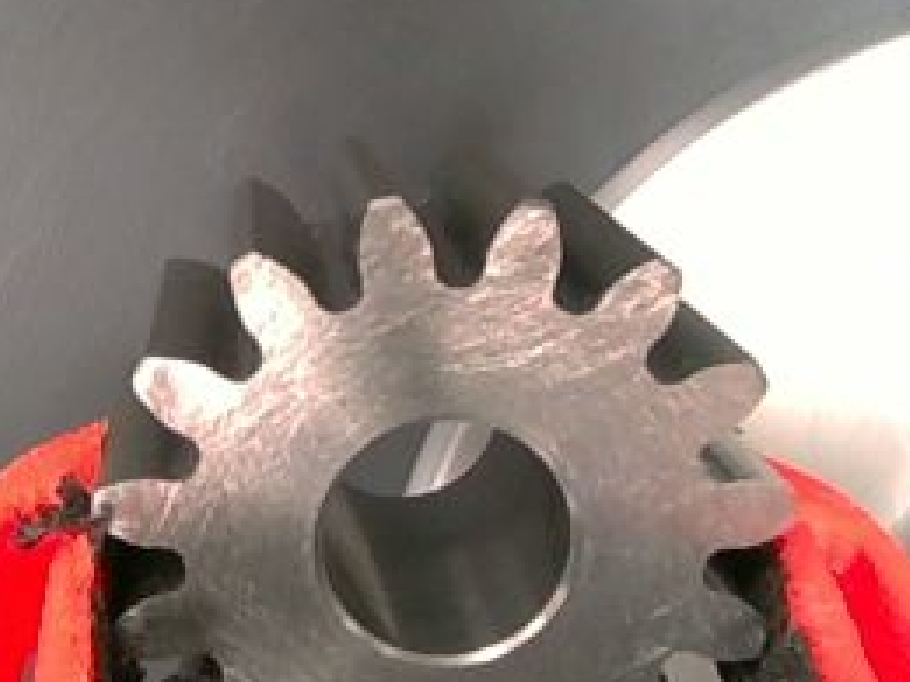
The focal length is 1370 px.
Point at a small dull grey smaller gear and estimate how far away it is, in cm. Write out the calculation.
Location: (439, 641)
Endpoints: (118, 535), (789, 500)
Size in the image = √((789 − 118)² + (535 − 500)²) = 672 px
Real size ≈ 3.9 cm
Depth = focal length × real size ÷ size in the image = 1370 × 3.9 ÷ 672 = 8.0 cm
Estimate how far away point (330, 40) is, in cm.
13.4
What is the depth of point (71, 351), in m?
0.136
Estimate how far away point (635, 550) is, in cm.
7.9
